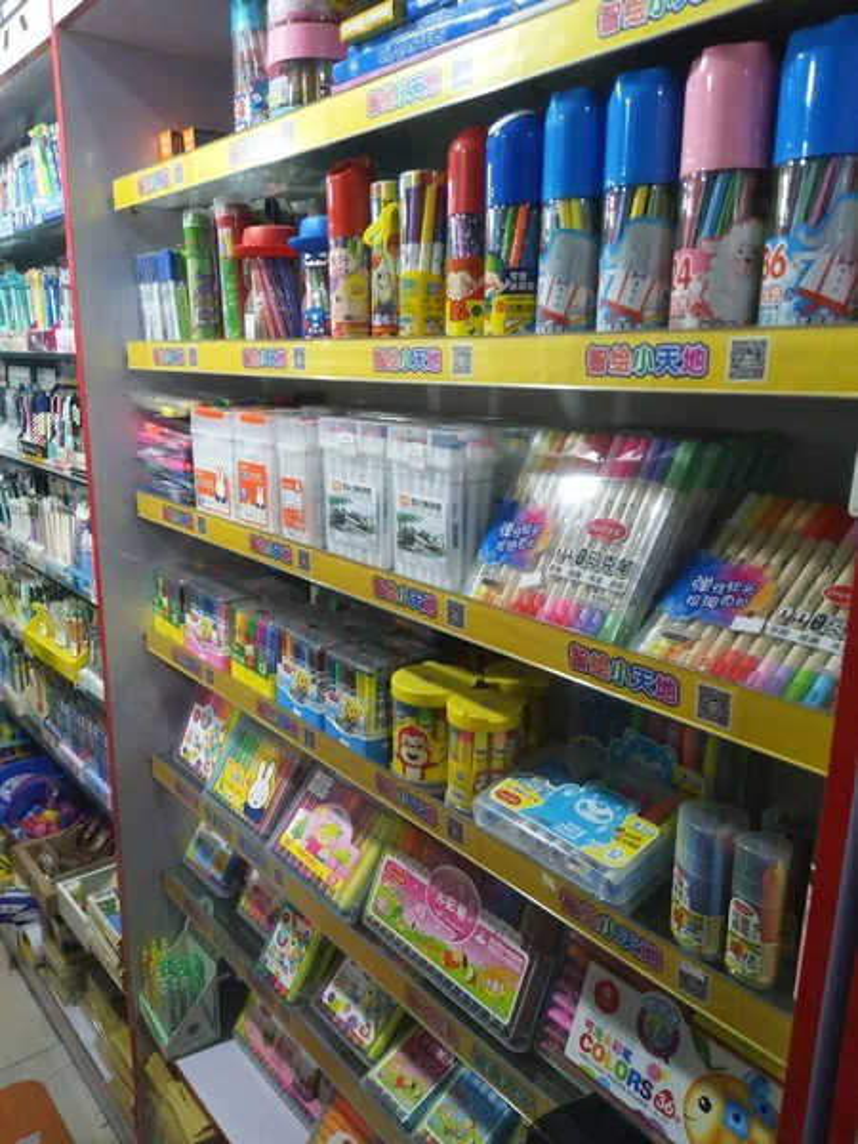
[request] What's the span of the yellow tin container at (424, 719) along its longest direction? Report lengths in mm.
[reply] 103 millimeters.
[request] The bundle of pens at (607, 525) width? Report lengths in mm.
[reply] 146 millimeters.
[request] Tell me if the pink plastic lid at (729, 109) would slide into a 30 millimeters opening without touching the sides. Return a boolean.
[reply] False
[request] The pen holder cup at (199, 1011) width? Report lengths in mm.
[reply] 98 millimeters.
